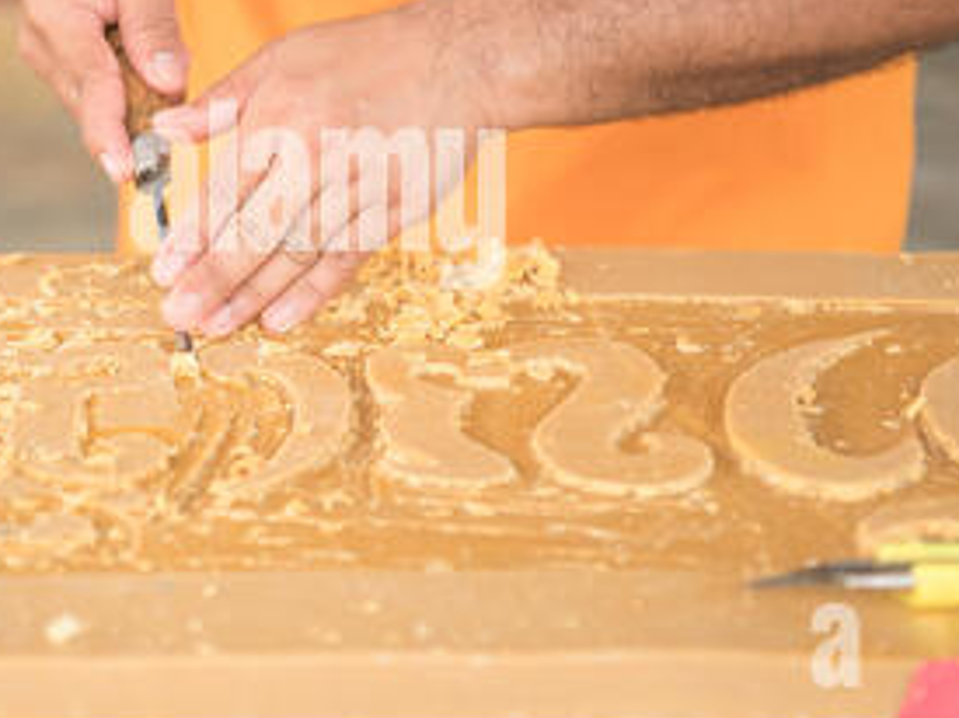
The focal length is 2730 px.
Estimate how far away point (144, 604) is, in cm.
108.5
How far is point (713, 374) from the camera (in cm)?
125.8
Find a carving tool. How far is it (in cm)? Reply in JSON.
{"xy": [148, 148], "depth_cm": 132.3}
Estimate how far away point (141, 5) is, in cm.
137.7
